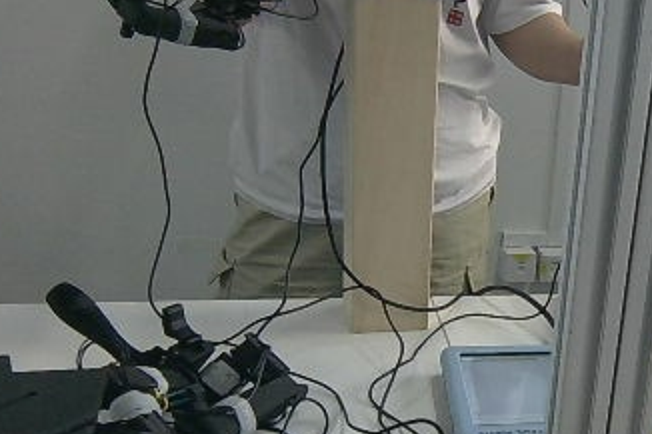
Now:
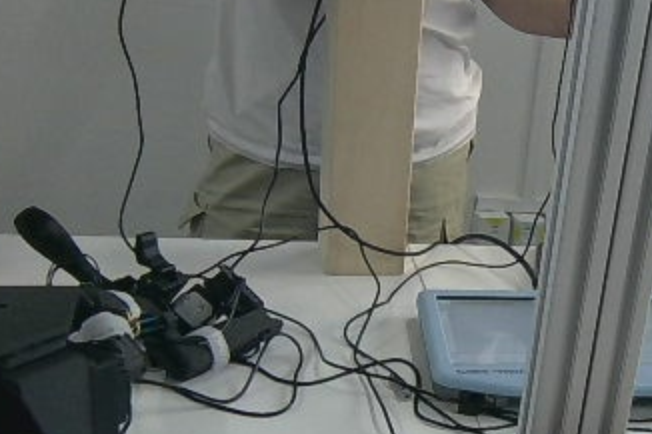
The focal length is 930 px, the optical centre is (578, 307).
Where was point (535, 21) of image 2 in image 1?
[551, 69]
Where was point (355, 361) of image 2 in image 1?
[379, 423]
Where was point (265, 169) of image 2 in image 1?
[289, 224]
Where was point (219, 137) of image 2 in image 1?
[244, 194]
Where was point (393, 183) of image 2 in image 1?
[413, 240]
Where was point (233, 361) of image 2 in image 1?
[260, 427]
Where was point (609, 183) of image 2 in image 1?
[617, 270]
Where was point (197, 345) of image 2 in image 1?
[224, 415]
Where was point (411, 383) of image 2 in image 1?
out of view
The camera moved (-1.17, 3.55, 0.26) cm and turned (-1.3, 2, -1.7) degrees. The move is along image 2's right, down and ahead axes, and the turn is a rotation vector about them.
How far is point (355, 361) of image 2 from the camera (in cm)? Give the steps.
In image 1: (379, 423)
Lens distortion: small
Without the rotation = (379, 423) rotated by (1.3, -2, 1.7) degrees = (342, 396)
Disparity in y = 396 − 361 = 35 px
Pixels from centre = 396 − 307 = 89 px
Depth = (focal length × move down − pixels from centre × move ahead) / disparity = (930 × 3.55 − 89 × 0.26) / 35 = (3301.5 − 23.14) / 35 = 3278.36 / 35 = 93.7 cm
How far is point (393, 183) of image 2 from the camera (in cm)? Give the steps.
In image 1: (413, 240)
Lens distortion: small
Without the rotation = (413, 240) rotated by (1.3, -2, 1.7) degrees = (381, 213)
Disparity in y = 213 − 183 = 30 px
Pixels from centre = 213 − 307 = -94 px
Depth = (focal length × move down − pixels from centre × move ahead) / disparity = (930 × 3.55 − (-94) × 0.26) / 30 = (3301.5 − (-24.44)) / 30 = 3325.94 / 30 = 110.9 cm
